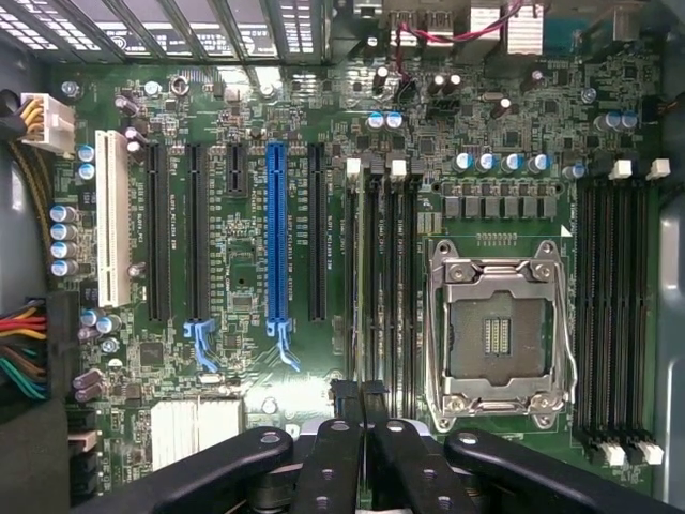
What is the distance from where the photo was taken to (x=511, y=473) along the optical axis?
91 millimetres

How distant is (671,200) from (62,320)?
0.324 metres

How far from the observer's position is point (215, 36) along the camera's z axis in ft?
0.631

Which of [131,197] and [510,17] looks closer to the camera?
[510,17]

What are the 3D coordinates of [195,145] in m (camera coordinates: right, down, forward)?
(-0.072, -0.058, 0.208)

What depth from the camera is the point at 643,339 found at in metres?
0.228

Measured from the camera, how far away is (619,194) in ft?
0.735

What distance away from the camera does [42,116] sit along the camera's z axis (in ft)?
0.634

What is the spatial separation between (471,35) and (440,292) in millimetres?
125

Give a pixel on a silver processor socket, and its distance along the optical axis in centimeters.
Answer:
[493,327], 22.6 centimeters

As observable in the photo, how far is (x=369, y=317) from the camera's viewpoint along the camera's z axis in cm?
22.4

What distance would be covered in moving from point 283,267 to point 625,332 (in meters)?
0.190

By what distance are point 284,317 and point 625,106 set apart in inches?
8.57

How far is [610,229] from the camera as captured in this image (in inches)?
8.93

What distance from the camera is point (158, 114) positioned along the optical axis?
0.218 m

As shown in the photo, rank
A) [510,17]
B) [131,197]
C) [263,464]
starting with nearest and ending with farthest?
[263,464] → [510,17] → [131,197]

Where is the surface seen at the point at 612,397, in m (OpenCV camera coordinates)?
(0.149, 0.075, 0.229)

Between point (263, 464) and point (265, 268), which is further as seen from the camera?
point (265, 268)
